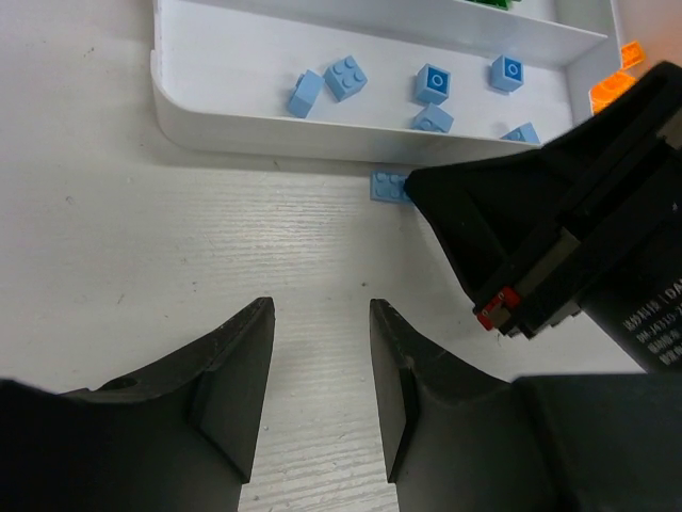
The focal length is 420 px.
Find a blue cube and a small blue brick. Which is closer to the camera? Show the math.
Blue cube: at (507, 69), depth ≈ 24.9 cm
Small blue brick: at (344, 77), depth ≈ 20.9 cm
Compare the depths: 20.9 < 24.9
Closer: small blue brick
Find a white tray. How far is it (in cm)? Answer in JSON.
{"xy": [228, 61], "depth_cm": 19.8}
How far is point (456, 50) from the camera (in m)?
0.249
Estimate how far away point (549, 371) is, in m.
0.246
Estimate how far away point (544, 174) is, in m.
0.157
